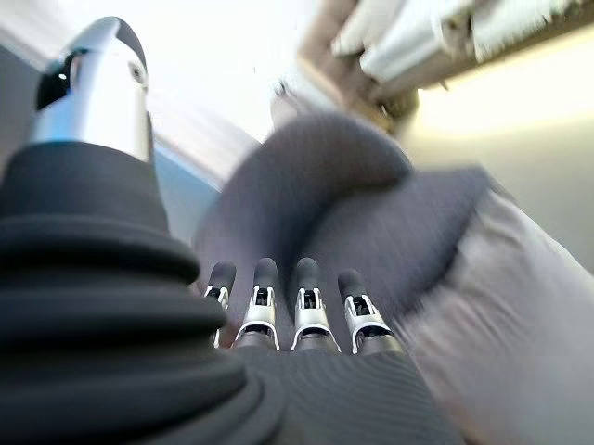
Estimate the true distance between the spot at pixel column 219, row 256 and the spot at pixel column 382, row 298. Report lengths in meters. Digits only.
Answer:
0.526
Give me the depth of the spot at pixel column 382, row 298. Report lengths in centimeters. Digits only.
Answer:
58.7
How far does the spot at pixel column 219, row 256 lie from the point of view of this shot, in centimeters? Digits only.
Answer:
93.1
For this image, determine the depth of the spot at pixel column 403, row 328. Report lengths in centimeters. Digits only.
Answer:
54.5
